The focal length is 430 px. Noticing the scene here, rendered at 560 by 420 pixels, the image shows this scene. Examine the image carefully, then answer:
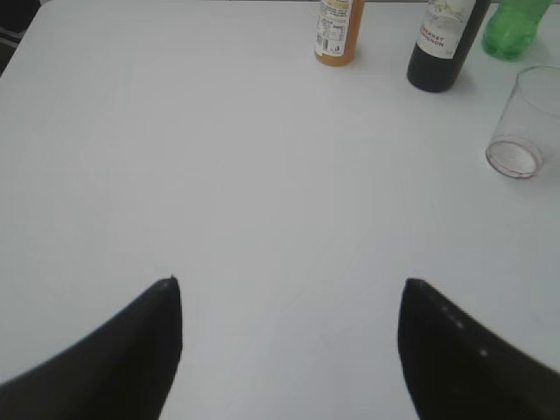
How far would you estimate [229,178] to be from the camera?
42.5 centimetres

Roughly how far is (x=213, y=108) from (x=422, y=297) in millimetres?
418

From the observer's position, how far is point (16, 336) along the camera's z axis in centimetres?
31.4

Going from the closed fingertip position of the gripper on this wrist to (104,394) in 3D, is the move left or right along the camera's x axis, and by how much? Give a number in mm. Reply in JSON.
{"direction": "left", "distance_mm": 33}

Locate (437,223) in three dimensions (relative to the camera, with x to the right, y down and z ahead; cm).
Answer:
(14.2, 2.4, 39.7)

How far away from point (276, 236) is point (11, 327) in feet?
0.695

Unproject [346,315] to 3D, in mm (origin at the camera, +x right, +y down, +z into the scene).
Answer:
(50, 92, 337)

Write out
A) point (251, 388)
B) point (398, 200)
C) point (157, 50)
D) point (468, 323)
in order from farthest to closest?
point (157, 50), point (398, 200), point (251, 388), point (468, 323)

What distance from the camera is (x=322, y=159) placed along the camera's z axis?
44.8 cm

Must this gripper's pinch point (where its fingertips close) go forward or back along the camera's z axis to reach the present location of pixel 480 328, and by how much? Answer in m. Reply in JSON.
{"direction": "back", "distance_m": 0.030}

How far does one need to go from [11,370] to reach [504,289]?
14.81 inches

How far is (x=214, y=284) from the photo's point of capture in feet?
1.148

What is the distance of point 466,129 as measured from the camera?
485 mm

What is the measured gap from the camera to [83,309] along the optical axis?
1.085 ft

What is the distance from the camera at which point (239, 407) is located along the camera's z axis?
29.4 cm

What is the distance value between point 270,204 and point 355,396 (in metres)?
0.180

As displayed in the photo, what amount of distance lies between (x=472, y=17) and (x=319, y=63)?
188mm

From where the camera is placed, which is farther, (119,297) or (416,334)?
(119,297)

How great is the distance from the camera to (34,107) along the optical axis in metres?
0.460

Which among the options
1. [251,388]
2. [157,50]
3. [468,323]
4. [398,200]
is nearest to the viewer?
[468,323]

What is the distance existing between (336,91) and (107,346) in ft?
1.570

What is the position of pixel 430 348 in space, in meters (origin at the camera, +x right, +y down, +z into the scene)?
(0.033, 0.034, 0.098)

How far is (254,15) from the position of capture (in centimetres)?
62.2

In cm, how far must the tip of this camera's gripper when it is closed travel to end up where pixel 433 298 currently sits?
3.9

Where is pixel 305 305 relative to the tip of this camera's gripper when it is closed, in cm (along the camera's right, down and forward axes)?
(1.6, 5.3, 22.1)

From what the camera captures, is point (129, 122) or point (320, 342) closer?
point (320, 342)

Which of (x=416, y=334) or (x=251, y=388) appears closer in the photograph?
(x=416, y=334)
